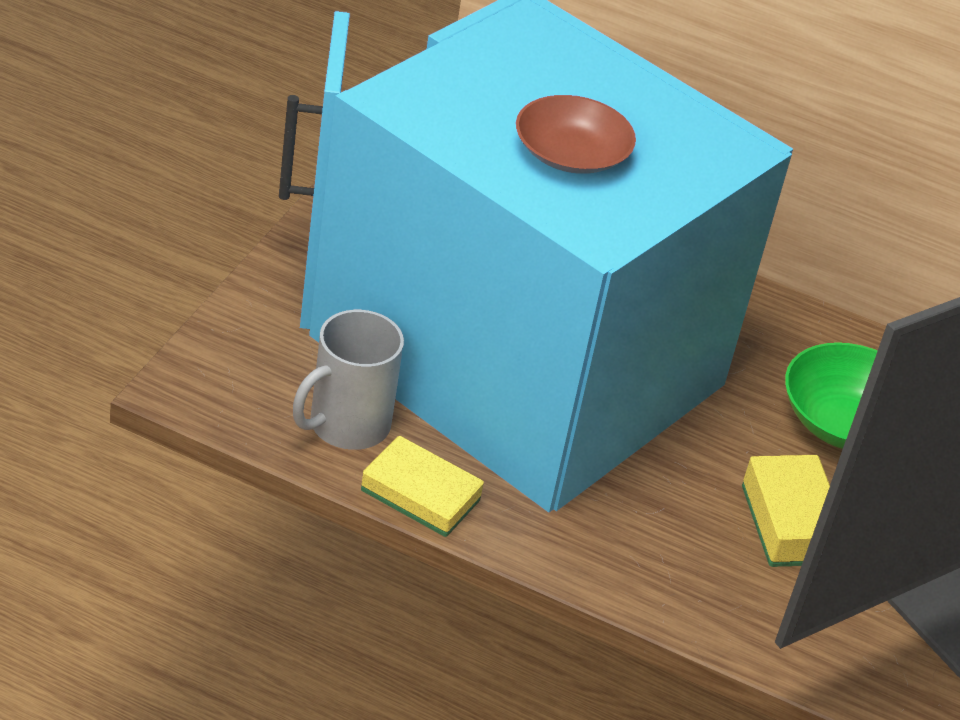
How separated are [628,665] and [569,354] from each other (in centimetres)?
90.4

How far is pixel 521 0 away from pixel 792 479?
524 mm

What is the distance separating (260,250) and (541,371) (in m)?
0.426

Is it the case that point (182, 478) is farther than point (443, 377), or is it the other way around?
point (182, 478)

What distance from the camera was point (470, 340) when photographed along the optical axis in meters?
1.919

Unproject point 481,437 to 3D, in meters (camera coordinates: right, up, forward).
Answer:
(0.001, -0.072, 1.973)

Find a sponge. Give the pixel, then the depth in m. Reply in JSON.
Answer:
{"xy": [422, 486], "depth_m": 1.921}

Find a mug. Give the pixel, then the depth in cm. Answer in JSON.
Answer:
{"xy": [349, 387], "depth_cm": 192.7}

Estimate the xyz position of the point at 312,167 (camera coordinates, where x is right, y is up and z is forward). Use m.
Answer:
(-0.258, 0.297, 3.294)

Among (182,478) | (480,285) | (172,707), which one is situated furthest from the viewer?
(182,478)

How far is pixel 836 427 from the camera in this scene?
6.844 ft

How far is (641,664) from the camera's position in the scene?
2651 mm

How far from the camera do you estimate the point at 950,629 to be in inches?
74.88

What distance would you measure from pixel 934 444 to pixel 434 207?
48.3cm

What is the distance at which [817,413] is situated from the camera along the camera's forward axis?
6.881 feet

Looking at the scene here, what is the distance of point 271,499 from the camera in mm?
2772

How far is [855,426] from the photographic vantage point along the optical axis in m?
1.600

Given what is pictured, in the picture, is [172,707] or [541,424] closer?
[541,424]

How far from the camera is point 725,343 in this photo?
205.5 centimetres
